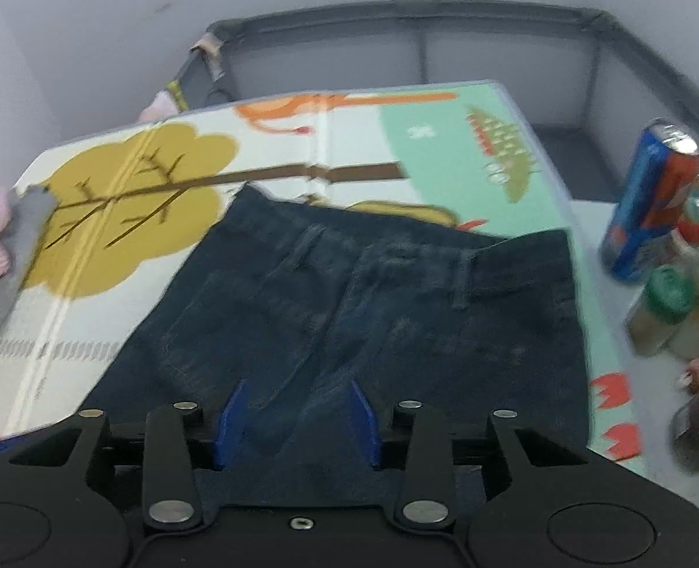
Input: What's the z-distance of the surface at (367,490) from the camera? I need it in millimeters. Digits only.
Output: 268
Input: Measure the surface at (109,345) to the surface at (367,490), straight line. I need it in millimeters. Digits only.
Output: 265
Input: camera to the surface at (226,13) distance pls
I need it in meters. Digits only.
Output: 1.304
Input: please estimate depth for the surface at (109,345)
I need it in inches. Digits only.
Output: 14.0
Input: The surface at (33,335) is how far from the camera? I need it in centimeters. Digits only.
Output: 36.8
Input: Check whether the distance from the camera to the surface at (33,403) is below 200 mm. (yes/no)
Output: No.
